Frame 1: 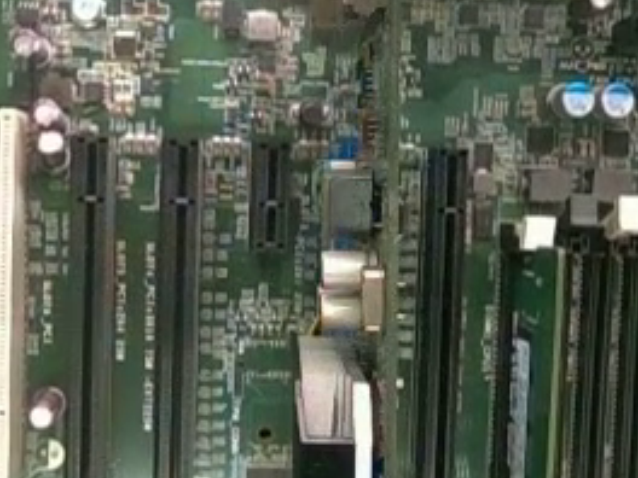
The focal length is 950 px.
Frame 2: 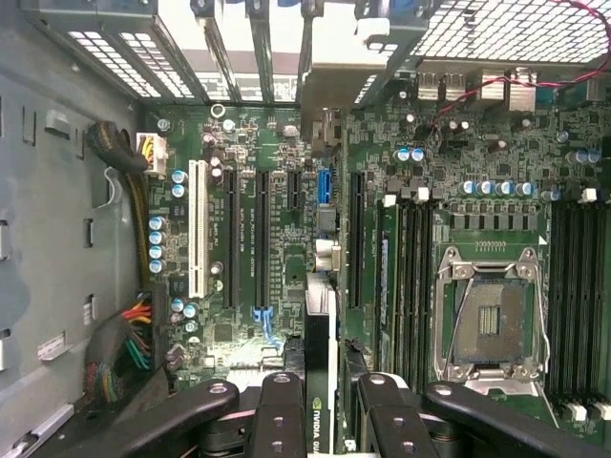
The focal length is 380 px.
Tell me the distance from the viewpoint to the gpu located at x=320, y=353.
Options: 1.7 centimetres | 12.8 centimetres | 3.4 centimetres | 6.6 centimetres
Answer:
12.8 centimetres
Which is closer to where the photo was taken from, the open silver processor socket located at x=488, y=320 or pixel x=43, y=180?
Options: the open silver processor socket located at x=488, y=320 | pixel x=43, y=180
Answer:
pixel x=43, y=180
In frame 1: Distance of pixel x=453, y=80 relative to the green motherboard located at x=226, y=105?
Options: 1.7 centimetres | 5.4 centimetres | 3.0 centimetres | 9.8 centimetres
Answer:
5.4 centimetres
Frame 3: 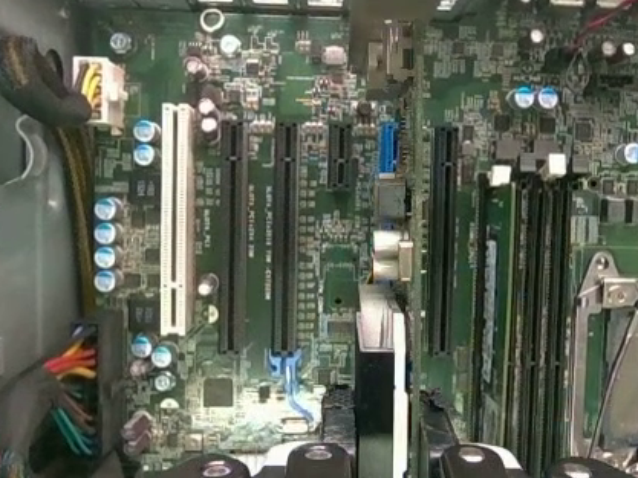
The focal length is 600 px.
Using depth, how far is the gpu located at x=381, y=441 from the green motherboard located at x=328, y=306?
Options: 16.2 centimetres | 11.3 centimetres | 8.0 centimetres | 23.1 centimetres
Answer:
11.3 centimetres
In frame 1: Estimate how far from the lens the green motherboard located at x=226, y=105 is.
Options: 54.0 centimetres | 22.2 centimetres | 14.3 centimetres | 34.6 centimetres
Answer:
22.2 centimetres
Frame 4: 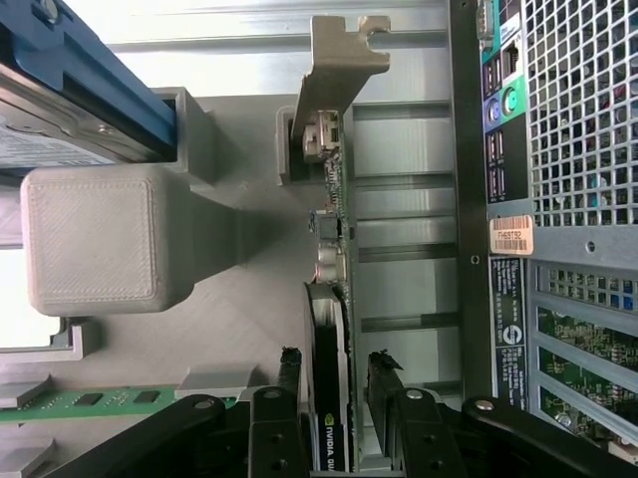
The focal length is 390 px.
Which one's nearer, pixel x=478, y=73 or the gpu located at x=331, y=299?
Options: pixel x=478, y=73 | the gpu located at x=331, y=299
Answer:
the gpu located at x=331, y=299
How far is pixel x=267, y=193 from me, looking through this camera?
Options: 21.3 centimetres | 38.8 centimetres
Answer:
21.3 centimetres
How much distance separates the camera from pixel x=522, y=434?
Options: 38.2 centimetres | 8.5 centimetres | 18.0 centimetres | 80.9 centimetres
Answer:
8.5 centimetres
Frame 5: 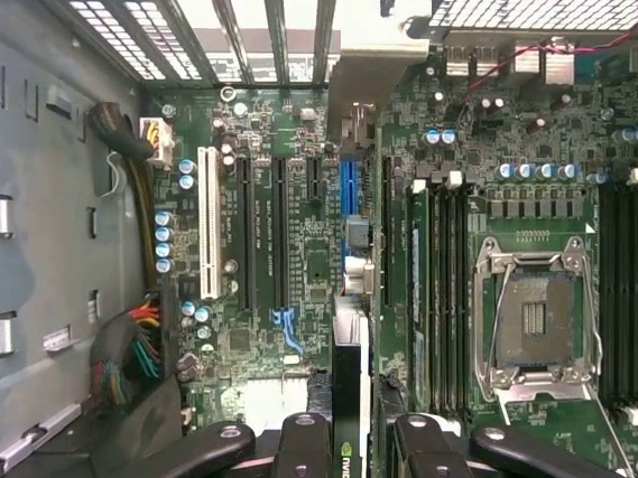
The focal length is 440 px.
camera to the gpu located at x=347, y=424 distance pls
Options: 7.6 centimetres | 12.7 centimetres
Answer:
12.7 centimetres
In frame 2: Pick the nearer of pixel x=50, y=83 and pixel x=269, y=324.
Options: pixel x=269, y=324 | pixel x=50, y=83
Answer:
pixel x=50, y=83
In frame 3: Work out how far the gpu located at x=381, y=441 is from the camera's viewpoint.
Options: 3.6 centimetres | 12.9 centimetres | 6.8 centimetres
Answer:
12.9 centimetres
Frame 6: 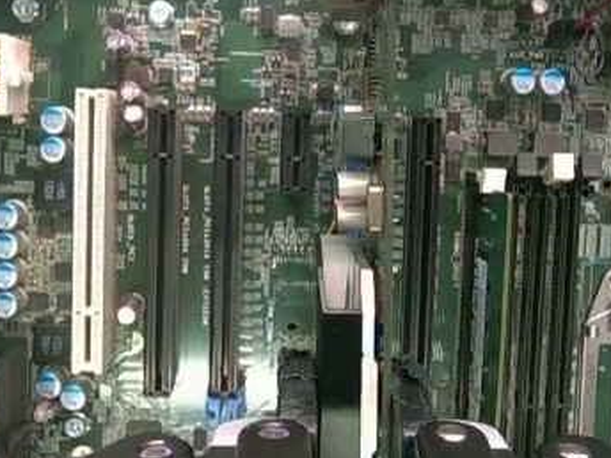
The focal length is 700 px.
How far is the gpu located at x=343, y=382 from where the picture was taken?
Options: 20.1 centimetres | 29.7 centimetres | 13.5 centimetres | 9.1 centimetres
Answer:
13.5 centimetres
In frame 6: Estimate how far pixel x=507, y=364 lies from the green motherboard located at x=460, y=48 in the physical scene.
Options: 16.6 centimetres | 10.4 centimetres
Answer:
10.4 centimetres
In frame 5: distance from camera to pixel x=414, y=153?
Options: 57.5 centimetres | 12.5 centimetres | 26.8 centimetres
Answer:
26.8 centimetres
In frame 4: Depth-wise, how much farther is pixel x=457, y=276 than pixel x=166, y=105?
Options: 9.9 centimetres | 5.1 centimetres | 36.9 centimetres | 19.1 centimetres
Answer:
5.1 centimetres
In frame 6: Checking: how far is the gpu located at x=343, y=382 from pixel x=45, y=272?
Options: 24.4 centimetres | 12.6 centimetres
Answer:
12.6 centimetres
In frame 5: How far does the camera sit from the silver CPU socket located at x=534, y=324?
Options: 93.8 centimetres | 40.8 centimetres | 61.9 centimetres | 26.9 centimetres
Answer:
26.9 centimetres
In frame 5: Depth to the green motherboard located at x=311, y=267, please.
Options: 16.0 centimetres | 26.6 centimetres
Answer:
26.6 centimetres
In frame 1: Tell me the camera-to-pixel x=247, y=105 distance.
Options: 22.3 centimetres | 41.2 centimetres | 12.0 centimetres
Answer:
22.3 centimetres
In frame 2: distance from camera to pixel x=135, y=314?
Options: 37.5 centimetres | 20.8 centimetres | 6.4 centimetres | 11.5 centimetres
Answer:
20.8 centimetres
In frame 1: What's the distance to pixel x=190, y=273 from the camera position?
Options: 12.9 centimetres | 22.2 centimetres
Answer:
22.2 centimetres
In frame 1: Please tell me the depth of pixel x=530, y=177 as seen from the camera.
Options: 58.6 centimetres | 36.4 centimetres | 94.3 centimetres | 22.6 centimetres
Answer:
22.6 centimetres
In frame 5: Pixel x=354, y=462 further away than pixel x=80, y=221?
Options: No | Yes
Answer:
No
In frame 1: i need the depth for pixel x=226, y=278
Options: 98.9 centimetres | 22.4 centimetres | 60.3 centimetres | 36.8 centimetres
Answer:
22.4 centimetres
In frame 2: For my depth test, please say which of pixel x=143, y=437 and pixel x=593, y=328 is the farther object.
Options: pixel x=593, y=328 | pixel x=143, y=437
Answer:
pixel x=593, y=328
